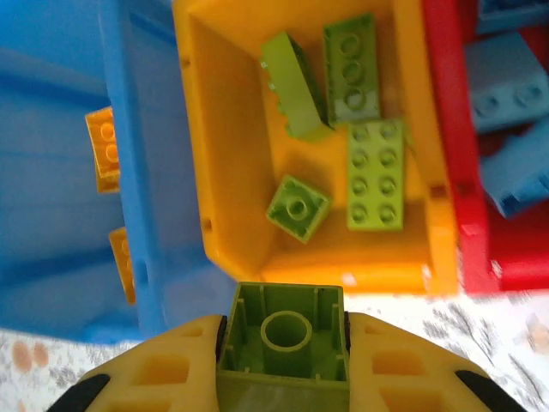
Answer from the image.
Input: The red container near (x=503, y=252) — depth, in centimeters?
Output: 15.4 cm
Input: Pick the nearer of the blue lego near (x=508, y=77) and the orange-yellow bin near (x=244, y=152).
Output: the blue lego
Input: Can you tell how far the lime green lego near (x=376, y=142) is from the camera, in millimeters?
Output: 194 mm
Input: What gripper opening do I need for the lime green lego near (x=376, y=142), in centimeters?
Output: 3.1 cm
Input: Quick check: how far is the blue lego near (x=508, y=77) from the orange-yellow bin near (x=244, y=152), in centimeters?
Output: 14.3 cm
